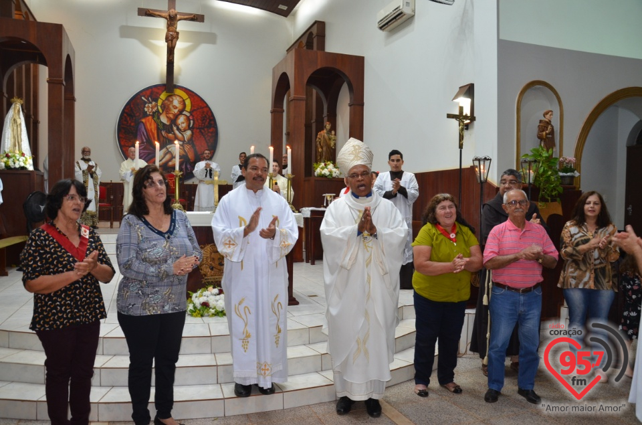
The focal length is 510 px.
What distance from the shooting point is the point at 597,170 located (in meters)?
7.60

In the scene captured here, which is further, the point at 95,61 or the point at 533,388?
the point at 95,61

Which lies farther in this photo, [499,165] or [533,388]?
[499,165]

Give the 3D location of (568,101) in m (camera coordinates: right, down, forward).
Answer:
(3.22, -1.45, 6.59)

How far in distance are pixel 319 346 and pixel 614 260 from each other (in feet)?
8.48

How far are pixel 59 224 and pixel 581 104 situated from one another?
21.0ft

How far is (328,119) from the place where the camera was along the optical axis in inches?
453

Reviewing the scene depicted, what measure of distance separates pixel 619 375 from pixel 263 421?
10.2 feet

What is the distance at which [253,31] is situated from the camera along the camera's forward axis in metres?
13.7

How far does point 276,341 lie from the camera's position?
143 inches

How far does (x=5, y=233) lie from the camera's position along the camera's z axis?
7.69m

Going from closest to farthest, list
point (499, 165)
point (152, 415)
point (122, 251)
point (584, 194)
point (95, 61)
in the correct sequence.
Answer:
1. point (122, 251)
2. point (152, 415)
3. point (584, 194)
4. point (499, 165)
5. point (95, 61)

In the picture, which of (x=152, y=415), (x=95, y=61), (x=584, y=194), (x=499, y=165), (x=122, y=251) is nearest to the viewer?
(x=122, y=251)

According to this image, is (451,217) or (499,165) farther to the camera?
(499,165)

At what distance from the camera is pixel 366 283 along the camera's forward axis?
11.6ft

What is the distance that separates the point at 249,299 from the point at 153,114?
34.2 ft

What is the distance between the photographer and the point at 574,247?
4172 millimetres

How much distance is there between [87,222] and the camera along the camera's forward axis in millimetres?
9422

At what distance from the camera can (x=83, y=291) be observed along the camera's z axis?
9.29ft

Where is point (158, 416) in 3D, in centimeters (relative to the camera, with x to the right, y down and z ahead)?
(-100, 126, 312)

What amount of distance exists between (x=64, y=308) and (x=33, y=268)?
0.88ft

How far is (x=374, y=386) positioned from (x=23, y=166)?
700 cm

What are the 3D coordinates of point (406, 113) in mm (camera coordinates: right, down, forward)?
(1393, -1604, 8188)
